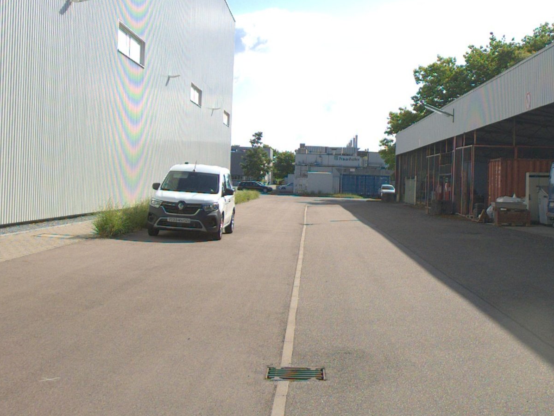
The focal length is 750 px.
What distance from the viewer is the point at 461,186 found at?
37.8 m

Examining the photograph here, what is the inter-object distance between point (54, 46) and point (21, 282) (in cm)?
1152

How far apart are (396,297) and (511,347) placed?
3257 millimetres

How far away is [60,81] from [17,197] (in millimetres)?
4082

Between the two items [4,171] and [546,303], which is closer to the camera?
[546,303]

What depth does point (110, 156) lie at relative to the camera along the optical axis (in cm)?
2637

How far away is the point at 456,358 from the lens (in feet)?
21.7

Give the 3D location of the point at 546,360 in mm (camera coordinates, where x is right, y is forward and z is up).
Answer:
(2349, 6411, -1270)

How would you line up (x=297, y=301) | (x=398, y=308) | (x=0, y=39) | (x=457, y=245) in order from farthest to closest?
(x=457, y=245), (x=0, y=39), (x=297, y=301), (x=398, y=308)

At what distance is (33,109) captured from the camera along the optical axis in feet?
62.6

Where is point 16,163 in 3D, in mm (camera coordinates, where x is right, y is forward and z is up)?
(-6145, 18174, 1002)

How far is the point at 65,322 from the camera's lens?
313 inches

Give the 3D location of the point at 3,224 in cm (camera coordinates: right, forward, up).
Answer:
(-623, 1762, -34)

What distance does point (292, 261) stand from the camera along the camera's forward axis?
1498cm

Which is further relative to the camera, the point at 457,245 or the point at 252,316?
the point at 457,245

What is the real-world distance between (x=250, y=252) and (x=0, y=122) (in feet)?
20.6

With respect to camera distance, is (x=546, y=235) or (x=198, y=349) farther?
(x=546, y=235)

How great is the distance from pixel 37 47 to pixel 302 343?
1414cm

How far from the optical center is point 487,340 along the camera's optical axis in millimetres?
7312

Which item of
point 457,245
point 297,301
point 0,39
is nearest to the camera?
point 297,301

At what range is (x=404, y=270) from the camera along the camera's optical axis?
43.5 ft

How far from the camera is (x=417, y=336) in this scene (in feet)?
25.0

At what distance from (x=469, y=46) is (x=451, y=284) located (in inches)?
2632
